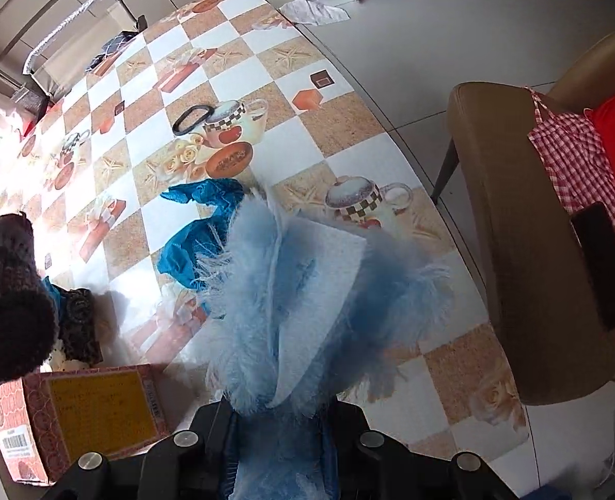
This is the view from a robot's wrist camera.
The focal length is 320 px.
point <467, 126> or point <354, 490> nearer to camera
=> point <354, 490>
is point <209, 497> nearer to camera compared to point <421, 197>
=> yep
Which is farther out, point <114, 487> or point <105, 401>?
=> point <105, 401>
distance camera point <57, 186>
=> roughly 37.3cm
